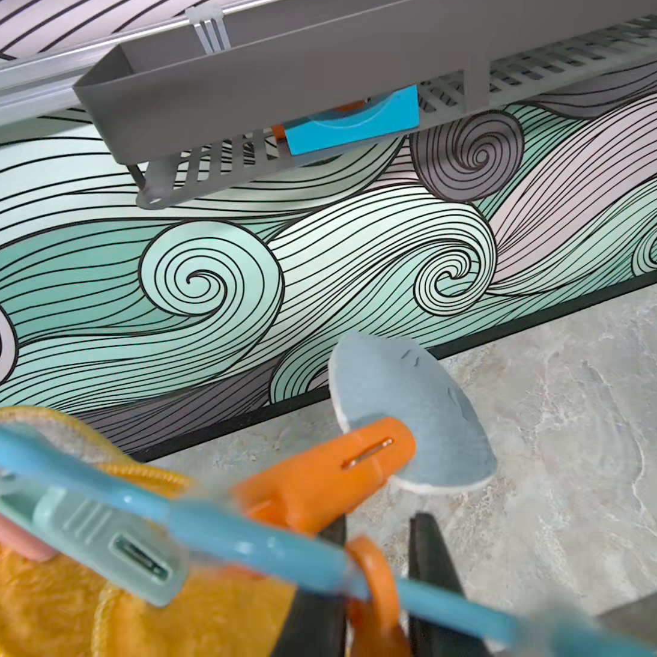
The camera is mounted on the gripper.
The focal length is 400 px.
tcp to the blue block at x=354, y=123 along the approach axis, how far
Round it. 18 cm more.
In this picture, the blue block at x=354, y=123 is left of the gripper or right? I'd say left.
